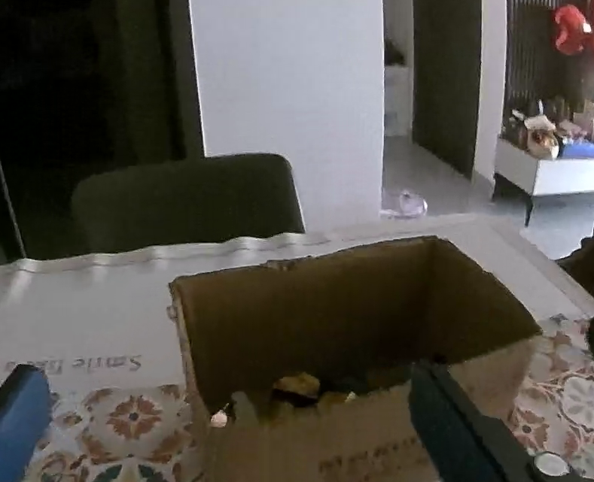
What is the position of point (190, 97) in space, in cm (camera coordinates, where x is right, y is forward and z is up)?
(-31.1, 131.8, 43.3)

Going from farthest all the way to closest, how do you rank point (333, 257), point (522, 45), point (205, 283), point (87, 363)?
1. point (522, 45)
2. point (87, 363)
3. point (333, 257)
4. point (205, 283)

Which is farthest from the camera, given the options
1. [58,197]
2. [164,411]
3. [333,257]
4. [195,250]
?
[58,197]

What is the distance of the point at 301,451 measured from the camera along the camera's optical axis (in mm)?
247

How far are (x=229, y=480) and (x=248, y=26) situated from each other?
4.199 feet

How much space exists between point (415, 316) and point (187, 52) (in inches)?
44.00

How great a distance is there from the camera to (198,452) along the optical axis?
0.371 meters

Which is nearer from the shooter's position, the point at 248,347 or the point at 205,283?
the point at 205,283

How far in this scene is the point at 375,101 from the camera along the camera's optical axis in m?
1.468

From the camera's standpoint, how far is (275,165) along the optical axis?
744mm

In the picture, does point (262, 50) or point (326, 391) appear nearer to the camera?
point (326, 391)

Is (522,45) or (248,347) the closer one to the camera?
(248,347)

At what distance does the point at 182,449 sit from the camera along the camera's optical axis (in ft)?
1.219

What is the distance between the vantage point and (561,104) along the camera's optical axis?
2.346m

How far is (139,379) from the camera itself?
0.447m

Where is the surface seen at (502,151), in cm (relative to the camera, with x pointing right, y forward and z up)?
(118.4, 242.7, 50.0)

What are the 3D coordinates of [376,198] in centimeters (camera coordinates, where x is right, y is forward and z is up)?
(28.7, 163.9, 15.2)

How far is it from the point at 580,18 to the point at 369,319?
8.788 feet

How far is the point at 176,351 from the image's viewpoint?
488 millimetres

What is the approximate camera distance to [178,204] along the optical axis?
0.714 metres

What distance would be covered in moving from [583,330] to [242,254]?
1.597 feet

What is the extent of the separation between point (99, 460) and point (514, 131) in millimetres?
2565

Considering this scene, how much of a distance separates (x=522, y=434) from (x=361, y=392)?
6.55 inches
